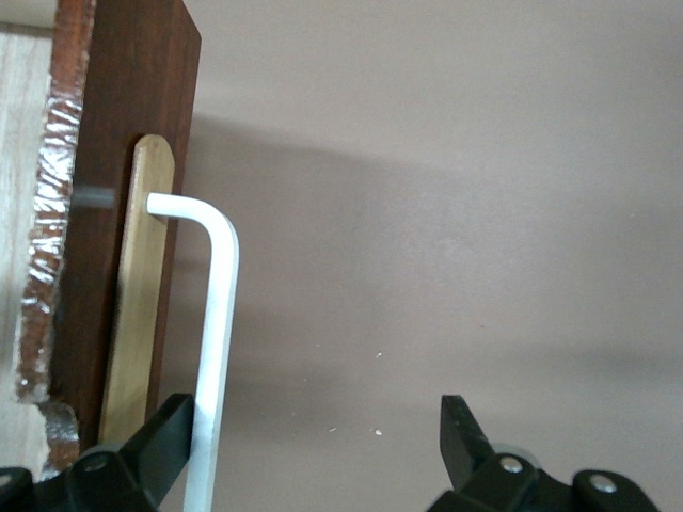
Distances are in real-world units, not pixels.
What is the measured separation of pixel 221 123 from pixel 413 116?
14.0 cm

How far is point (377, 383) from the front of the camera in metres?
0.294

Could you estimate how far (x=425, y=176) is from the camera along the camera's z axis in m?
0.301

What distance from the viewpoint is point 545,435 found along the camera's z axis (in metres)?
0.294

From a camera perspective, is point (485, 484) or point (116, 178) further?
point (116, 178)

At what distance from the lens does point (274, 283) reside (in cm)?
29.6

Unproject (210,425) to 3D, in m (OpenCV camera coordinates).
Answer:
(-0.046, 0.056, 0.141)

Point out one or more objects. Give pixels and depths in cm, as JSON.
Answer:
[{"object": "white handle", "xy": [213, 332], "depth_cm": 13.9}]

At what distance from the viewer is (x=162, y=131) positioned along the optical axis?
16.0 cm

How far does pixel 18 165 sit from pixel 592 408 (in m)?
0.382

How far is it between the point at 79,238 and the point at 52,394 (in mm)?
44

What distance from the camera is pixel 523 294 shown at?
298mm

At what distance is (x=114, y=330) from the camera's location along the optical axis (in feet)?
0.449

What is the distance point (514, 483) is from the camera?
9.7 centimetres

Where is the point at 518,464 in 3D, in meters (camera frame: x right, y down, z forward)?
(0.044, 0.051, 0.103)

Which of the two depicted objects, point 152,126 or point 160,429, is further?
point 152,126

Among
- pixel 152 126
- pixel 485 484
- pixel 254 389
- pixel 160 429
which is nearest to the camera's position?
pixel 485 484

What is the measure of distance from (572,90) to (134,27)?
0.297 metres
